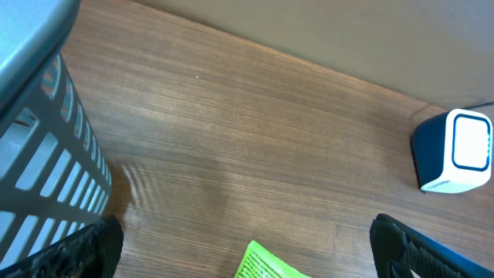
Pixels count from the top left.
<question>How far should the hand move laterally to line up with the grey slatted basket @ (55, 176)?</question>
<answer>110 millimeters left</answer>
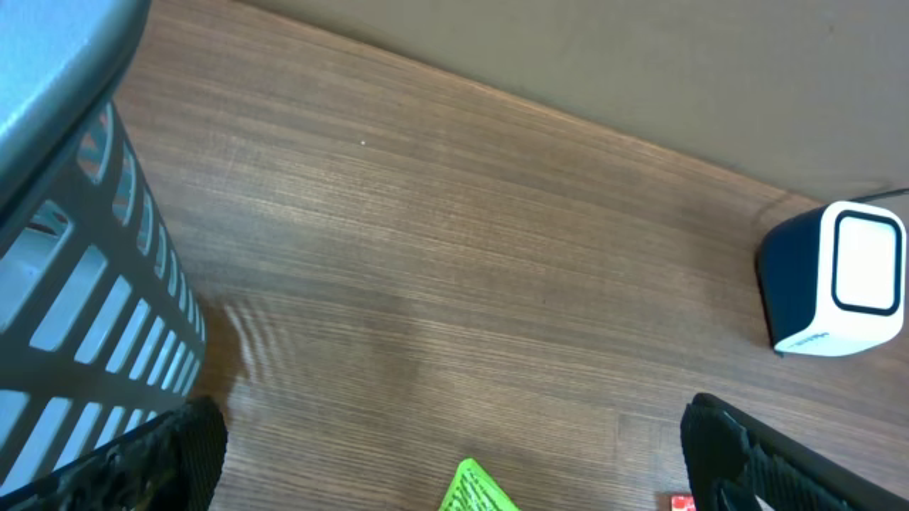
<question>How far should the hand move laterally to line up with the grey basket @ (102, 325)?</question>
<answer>117 millimeters left</answer>
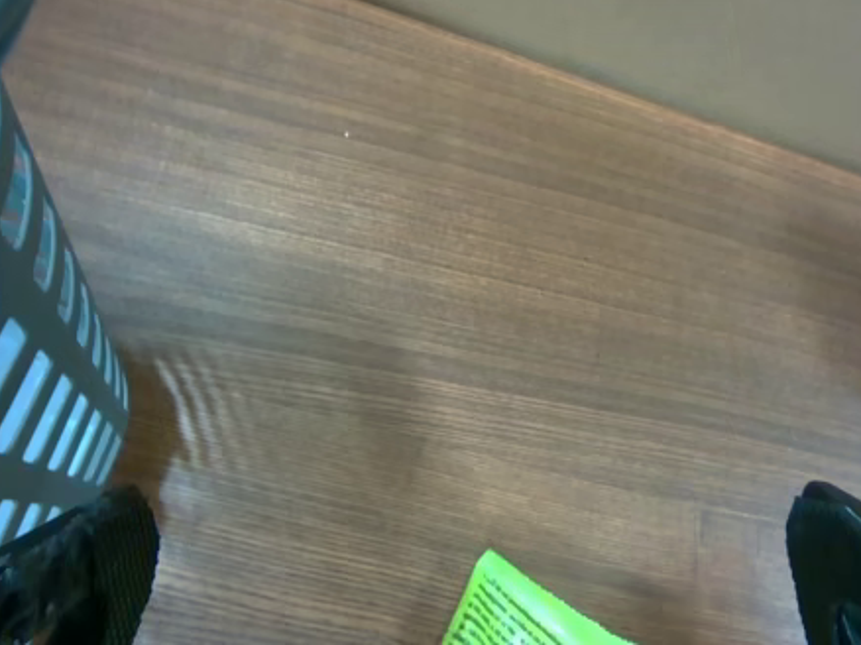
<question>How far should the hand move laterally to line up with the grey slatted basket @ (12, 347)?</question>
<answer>112 millimeters left</answer>
